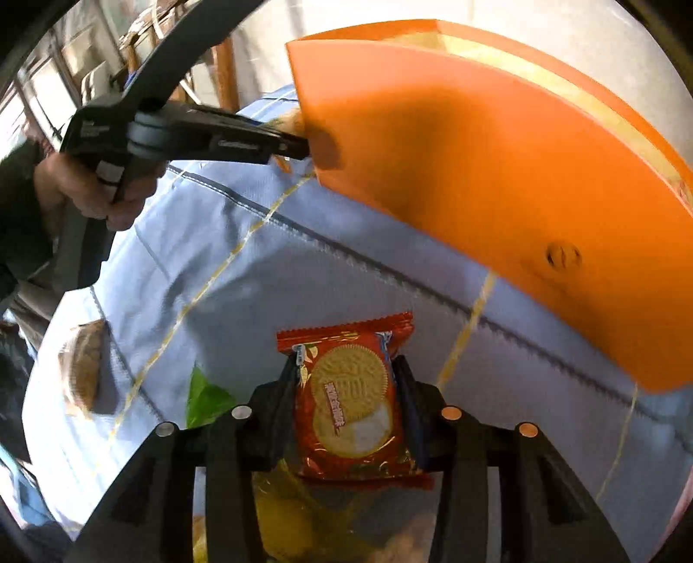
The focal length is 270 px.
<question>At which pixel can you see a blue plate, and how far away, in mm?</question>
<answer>The camera can't see the blue plate from here.</answer>
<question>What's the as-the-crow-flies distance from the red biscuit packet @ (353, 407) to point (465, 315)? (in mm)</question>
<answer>It's about 105 millimetres.</answer>
